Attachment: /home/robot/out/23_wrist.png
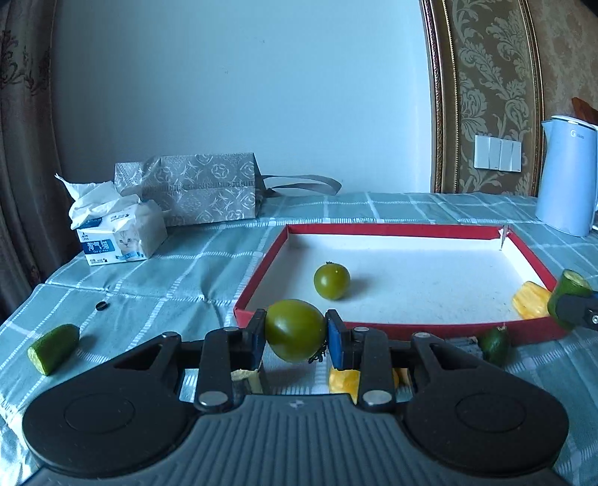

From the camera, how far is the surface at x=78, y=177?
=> ~776 mm
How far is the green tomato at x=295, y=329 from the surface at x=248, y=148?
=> ~690 mm
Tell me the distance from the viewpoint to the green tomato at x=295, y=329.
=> ~125 mm
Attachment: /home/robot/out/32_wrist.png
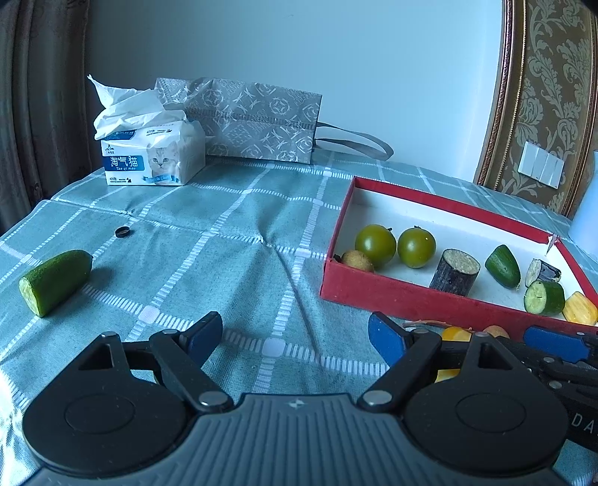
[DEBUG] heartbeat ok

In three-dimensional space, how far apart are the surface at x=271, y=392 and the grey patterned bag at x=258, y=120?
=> ~396 mm
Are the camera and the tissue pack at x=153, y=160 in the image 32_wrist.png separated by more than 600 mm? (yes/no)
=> no
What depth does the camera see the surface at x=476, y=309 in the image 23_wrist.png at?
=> ~230 mm
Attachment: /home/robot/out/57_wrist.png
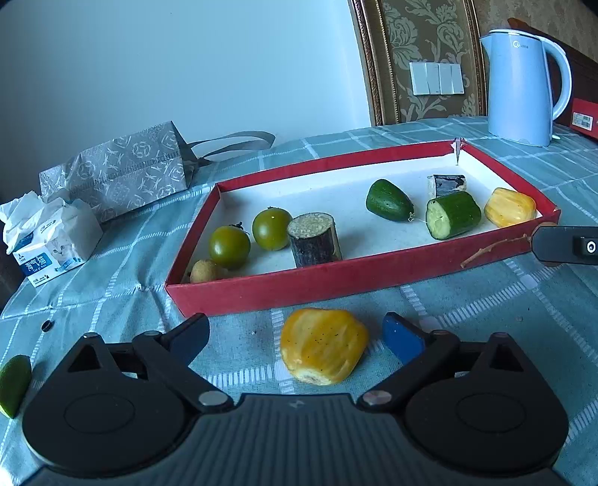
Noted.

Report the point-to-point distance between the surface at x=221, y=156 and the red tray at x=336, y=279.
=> ~456 mm
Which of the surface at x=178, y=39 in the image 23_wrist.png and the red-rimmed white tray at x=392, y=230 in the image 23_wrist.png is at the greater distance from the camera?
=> the surface at x=178, y=39 in the image 23_wrist.png
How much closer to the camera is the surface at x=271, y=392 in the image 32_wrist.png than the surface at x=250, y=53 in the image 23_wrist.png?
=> 475 mm
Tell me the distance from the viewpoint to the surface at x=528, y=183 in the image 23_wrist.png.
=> ~604 mm
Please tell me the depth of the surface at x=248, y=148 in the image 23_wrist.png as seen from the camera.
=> ~725 mm
